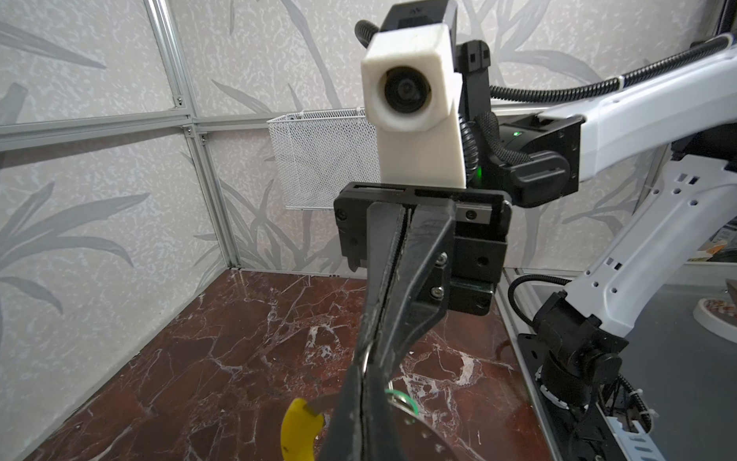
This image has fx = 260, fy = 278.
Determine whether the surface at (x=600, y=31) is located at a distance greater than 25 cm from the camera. Yes
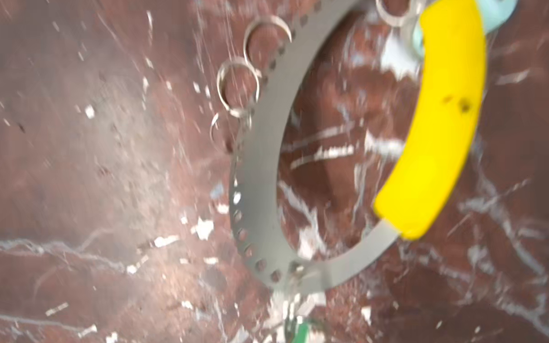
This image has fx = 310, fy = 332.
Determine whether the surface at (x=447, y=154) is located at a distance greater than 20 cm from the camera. No
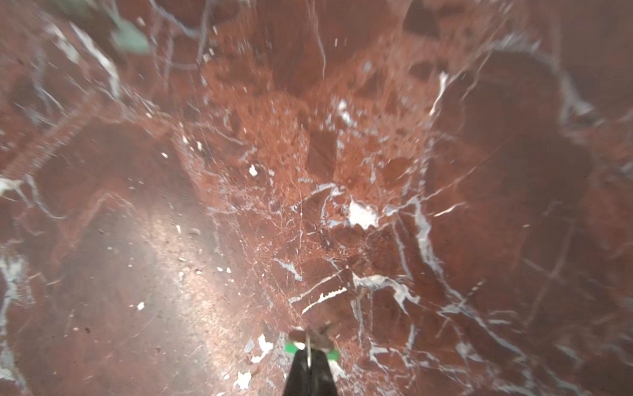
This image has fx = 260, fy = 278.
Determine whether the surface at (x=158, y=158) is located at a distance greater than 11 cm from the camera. Yes
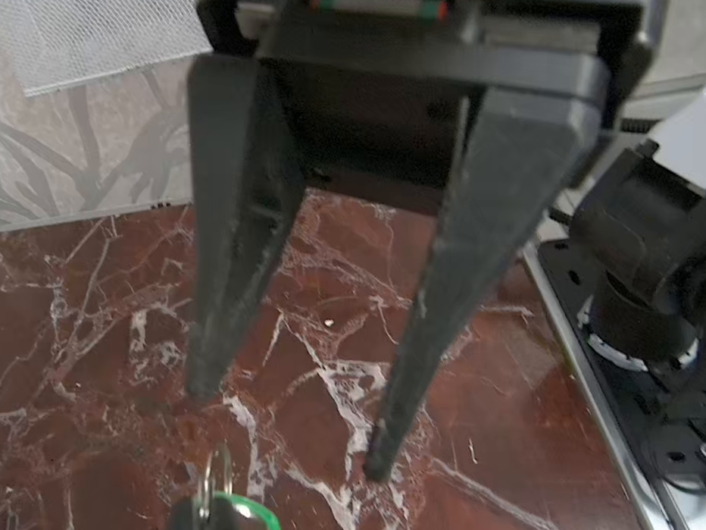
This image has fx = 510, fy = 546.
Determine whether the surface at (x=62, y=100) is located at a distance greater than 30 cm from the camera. Yes
